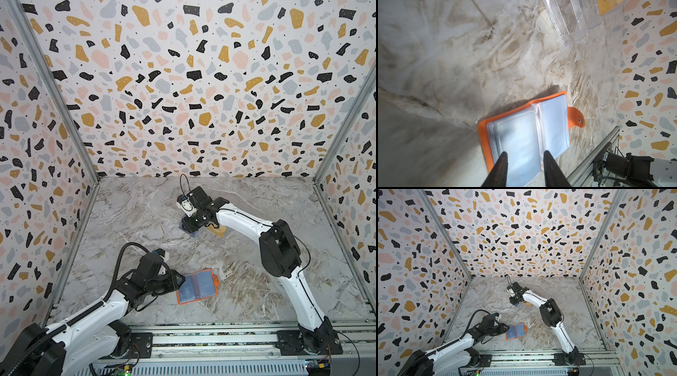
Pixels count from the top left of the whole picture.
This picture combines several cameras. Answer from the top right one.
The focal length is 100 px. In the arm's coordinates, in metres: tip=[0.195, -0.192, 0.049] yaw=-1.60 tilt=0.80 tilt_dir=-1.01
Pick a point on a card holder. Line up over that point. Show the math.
Card holder: pixel (526, 134)
Where the gripper would land: (509, 147)
Gap right in the picture ≈ 0.023 m
Gap up in the picture ≈ 0.009 m
Picture right, in the arm's axes = (cos(yaw), sin(yaw)) = (cos(-1.60), sin(-1.60)) = (-0.029, -1.000)
Picture up, in the arm's axes = (-sin(yaw), cos(yaw)) = (1.000, -0.029)
Move = gap right · picture right + gap up · picture up = 0.023 · (-0.029, -1.000) + 0.009 · (1.000, -0.029) = (0.008, -0.023) m
New position = tip + move = (0.195, -0.192) + (0.008, -0.023) = (0.203, -0.215) m
Distance to move = √(0.008² + (-0.023)²) = 0.024 m
Lined up to begin with (within 0.02 m)? 0.024 ≥ 0.02, so no
